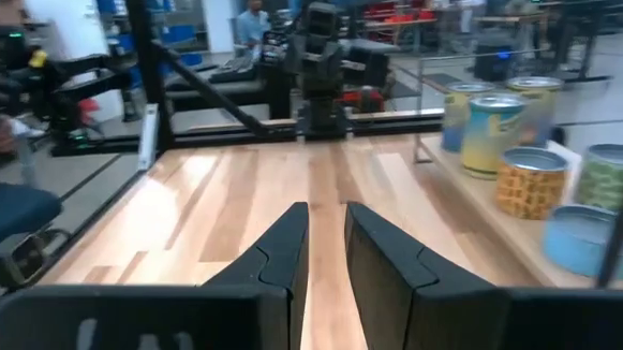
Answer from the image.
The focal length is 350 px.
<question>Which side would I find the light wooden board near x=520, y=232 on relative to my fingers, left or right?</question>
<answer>Right, that's it.</answer>
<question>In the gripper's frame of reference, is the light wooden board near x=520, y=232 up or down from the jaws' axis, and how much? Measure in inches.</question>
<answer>The gripper should go 5.3 in down.</answer>
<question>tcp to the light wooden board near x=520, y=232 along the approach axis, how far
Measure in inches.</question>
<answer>8.0 in.</answer>
